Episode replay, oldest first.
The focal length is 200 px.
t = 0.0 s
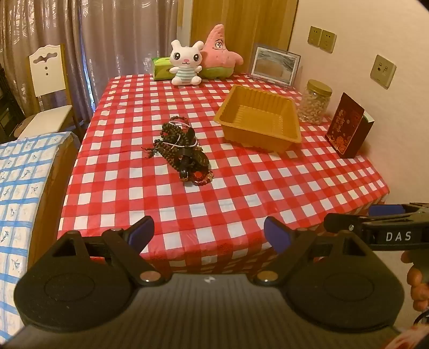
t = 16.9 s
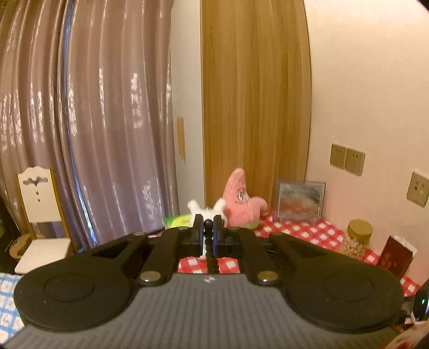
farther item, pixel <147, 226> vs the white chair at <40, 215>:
Pixel <147, 226>.
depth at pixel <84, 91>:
116.4 cm.
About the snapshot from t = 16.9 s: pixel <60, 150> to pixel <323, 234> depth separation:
52.0 cm.
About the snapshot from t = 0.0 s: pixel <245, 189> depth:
39.5 cm.
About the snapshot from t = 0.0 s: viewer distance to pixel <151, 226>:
13.4 cm.
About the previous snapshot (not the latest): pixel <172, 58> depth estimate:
65.7 cm.
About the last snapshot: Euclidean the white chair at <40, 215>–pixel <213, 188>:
126.7 cm.
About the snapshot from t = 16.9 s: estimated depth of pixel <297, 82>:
72.7 cm.
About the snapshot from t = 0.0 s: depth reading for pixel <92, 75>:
139.8 cm.
